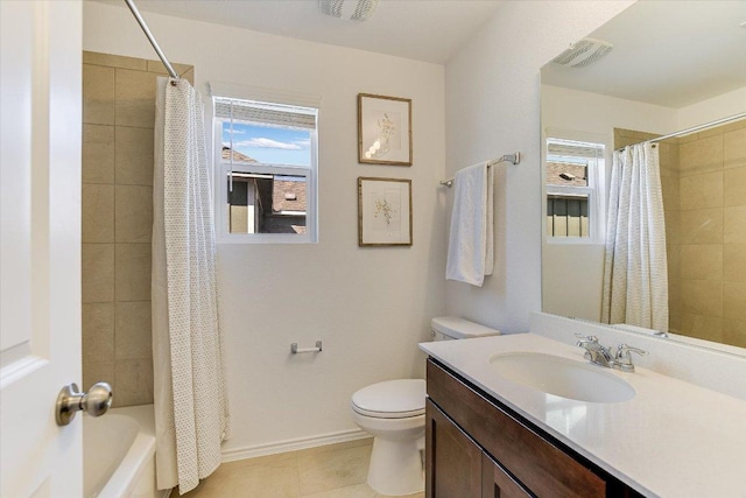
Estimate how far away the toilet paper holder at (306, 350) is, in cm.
199.1
